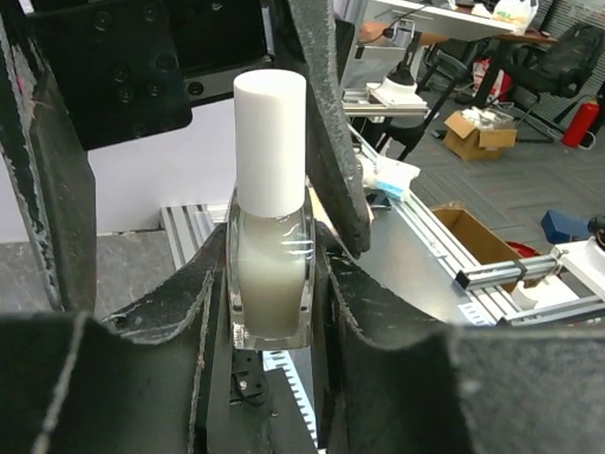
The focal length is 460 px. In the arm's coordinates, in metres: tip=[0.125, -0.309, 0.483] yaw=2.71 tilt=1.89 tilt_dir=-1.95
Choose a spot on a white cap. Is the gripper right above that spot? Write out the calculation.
White cap: pixel (270, 96)
Spot straight below the gripper: (273, 229)
Gap right in the picture ~ -0.009 m
Gap up in the picture ~ -0.031 m (measured parallel to the ground, though from here the point appears above the landing spot)
Picture right, in the arm's axes = (cos(yaw), sin(yaw)) = (cos(2.71), sin(2.71)) = (-0.908, 0.418)
Picture up, in the arm's axes = (-sin(yaw), cos(yaw)) = (-0.418, -0.908)
Move = gap right * picture right + gap up * picture up = -0.009 * (-0.908, 0.418) + (-0.031) * (-0.418, -0.908) = (0.021, 0.024) m
Goal = tip + move = (0.125, -0.309) + (0.021, 0.024) = (0.146, -0.285) m
Distance to move = sqrt(0.021**2 + 0.024**2) = 0.032 m
Lined up (within 0.02 m)? 0.032 >= 0.02, so no
